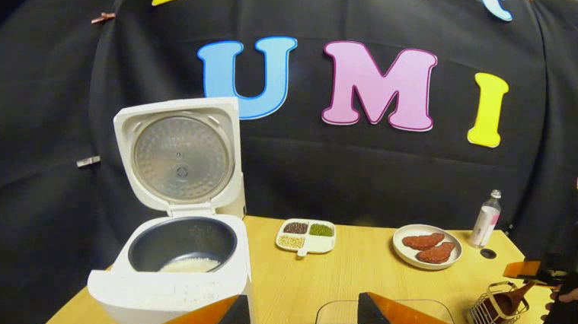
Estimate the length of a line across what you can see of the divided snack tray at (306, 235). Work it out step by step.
Real span ≈ 15.9 cm
Edges: (277, 235), (335, 240)
Span in pixels = √((335 - 277)² + (240 - 235)²) = 58 px
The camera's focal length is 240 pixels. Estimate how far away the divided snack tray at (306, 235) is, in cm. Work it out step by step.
Distance = focal length × real span / span in pixels = 240 × 15.9 / 58 = 65.8 cm
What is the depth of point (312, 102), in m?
0.684
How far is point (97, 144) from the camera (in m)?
0.695
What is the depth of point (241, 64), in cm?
66.3
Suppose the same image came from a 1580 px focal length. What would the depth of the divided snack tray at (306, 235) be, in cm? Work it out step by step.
Distance = focal length × real span / span in pixels = 1580 × 15.9 / 58 = 433.1 cm
